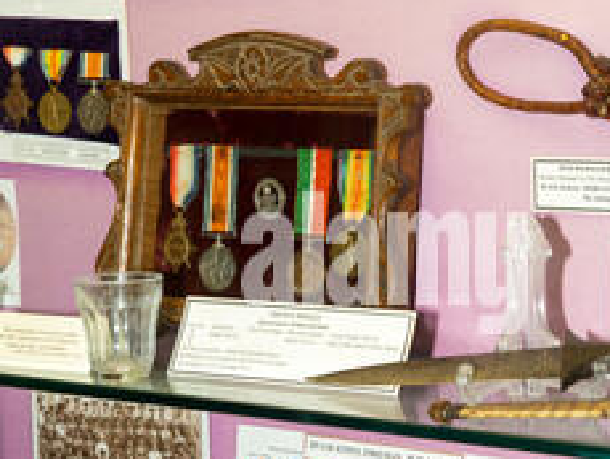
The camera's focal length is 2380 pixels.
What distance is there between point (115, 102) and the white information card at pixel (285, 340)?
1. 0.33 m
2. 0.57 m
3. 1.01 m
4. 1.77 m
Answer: 1.
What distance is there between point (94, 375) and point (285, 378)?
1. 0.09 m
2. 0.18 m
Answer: 2.
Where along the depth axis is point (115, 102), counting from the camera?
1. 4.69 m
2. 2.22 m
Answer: 2.
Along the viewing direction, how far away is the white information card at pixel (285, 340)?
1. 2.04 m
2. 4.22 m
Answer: 1.
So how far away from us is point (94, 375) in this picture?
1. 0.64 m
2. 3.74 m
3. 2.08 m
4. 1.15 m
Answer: 3.
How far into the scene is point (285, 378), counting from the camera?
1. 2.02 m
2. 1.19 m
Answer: 1.
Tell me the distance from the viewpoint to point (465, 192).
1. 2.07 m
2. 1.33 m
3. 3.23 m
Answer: 1.
